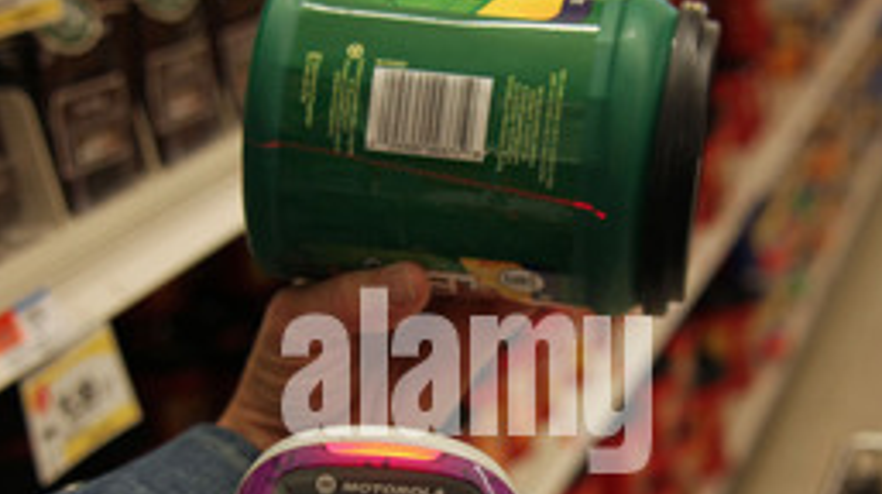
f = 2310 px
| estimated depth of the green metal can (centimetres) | 71.8 |
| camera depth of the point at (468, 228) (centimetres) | 72.6 |
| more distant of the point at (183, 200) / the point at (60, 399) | point at (183, 200) |
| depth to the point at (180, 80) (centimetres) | 106.9 |
